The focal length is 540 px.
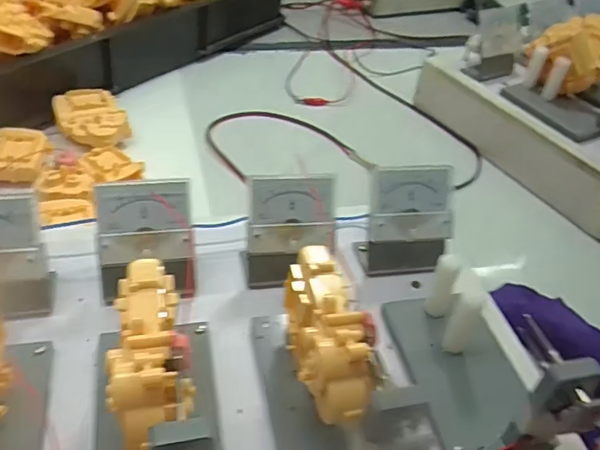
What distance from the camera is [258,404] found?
0.332 metres

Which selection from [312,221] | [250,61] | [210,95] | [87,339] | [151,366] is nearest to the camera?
[151,366]

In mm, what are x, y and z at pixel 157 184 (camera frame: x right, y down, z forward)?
(-96, -27, 363)

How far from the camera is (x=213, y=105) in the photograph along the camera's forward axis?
715 millimetres

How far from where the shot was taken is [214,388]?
33.6 cm

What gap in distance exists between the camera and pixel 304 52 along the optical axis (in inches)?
33.90

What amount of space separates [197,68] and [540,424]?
0.659 m

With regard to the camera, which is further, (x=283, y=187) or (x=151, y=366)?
(x=283, y=187)

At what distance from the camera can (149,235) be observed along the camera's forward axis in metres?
0.364

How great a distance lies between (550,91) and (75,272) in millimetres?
556

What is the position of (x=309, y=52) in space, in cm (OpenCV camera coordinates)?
(1.5, -27.3, 86.0)

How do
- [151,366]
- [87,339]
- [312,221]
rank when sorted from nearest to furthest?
[151,366] < [87,339] < [312,221]

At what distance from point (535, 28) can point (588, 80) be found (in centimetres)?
15.8

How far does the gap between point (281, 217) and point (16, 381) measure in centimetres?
19.6

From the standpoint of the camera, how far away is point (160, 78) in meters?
0.752

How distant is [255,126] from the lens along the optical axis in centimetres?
65.4

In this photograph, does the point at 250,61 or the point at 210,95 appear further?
the point at 250,61

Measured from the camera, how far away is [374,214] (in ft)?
1.330

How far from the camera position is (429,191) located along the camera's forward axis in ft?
1.347

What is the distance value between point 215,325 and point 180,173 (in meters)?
0.278

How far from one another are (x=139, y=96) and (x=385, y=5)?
0.515 m

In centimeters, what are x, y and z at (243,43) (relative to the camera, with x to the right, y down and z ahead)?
(-9.0, -28.9, 85.8)
